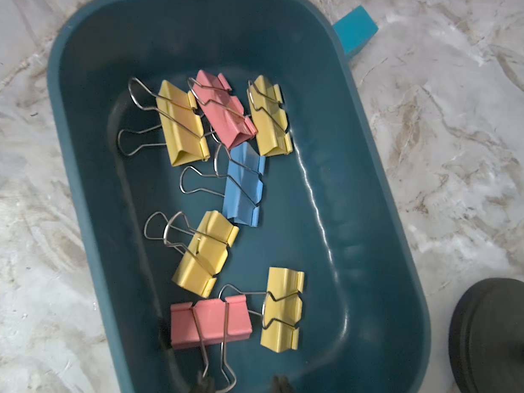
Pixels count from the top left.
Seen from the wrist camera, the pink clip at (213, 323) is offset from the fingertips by 0.021 m to the left.
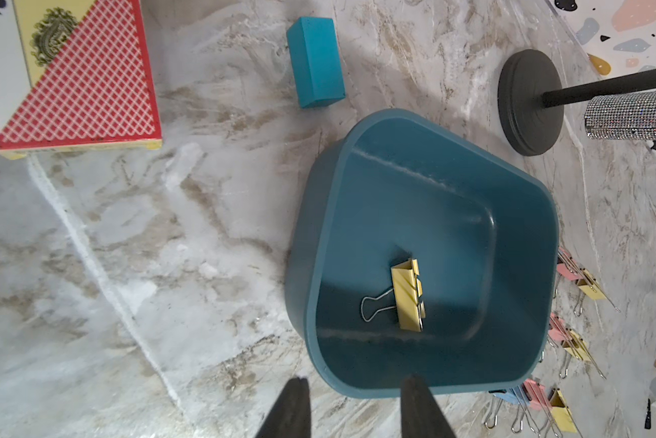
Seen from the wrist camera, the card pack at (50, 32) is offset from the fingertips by 0.140 m to the left.
